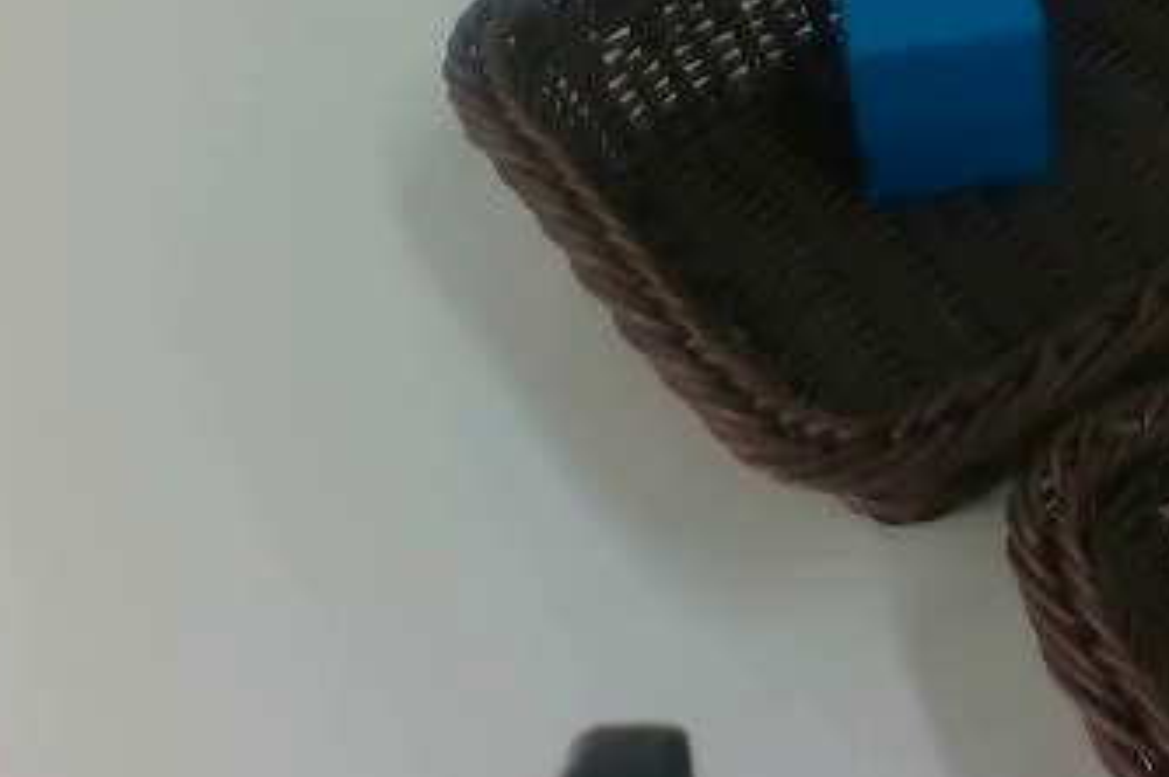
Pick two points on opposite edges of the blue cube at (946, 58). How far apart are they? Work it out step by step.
Actual size ≈ 4.8 cm
Opposite edges: (850, 71), (1044, 45)
Size in pixels = √((1044 - 850)² + (71 - 45)²) = 196 px
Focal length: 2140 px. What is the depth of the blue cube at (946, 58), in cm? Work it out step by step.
Distance = focal length × actual size / size in pixels = 2140 × 4.8 / 196 = 52.4 cm
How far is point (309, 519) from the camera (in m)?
0.537
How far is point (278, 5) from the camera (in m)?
0.665
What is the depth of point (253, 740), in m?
0.498
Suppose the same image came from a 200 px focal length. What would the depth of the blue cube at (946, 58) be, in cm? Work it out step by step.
Distance = focal length × actual size / size in pixels = 200 × 4.8 / 196 = 4.9 cm
